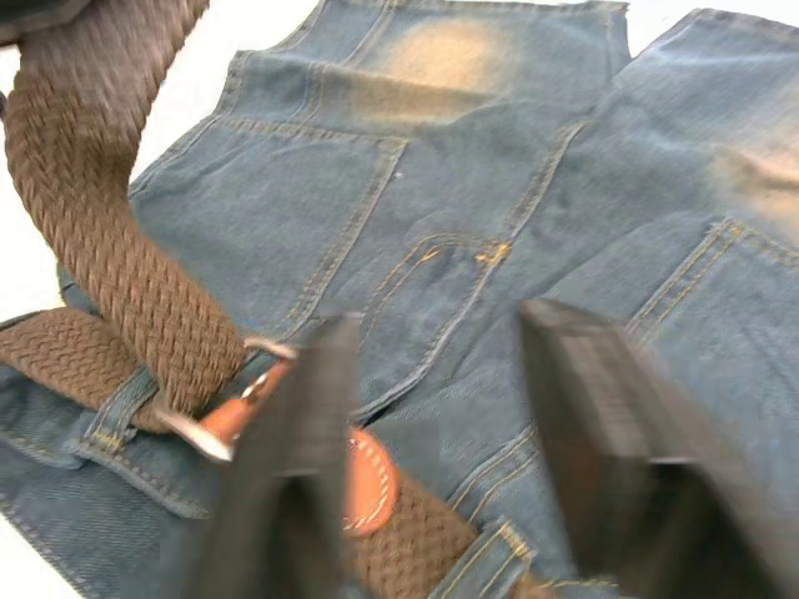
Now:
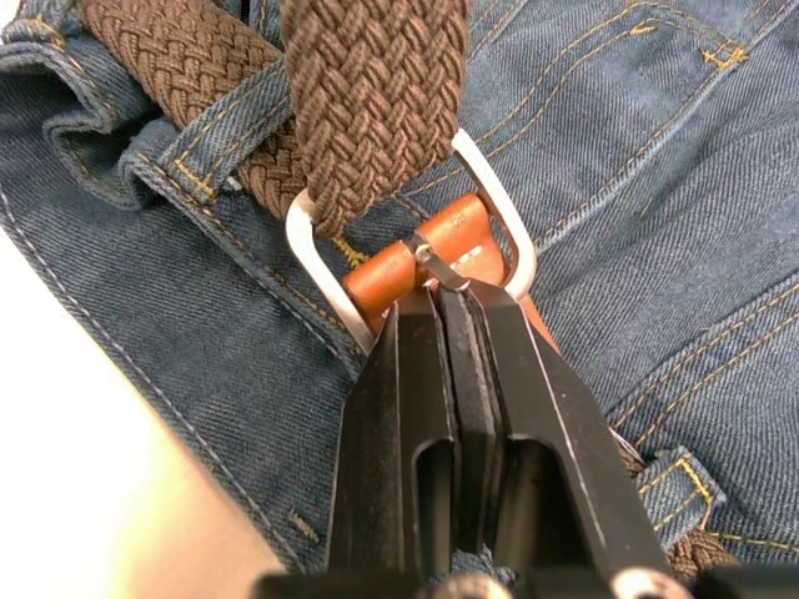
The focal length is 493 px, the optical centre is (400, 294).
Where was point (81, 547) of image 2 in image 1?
out of view
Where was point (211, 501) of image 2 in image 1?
out of view
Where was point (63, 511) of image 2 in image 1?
out of view
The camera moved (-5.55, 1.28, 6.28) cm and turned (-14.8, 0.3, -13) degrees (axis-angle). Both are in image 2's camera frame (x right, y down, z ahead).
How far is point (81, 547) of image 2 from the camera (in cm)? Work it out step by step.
Match in image 1: out of view, so can't triangulate
Depth by eye ≈ 10.6 cm
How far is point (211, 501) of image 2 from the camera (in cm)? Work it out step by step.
Match in image 1: out of view, so can't triangulate
Depth by eye ≈ 10.7 cm
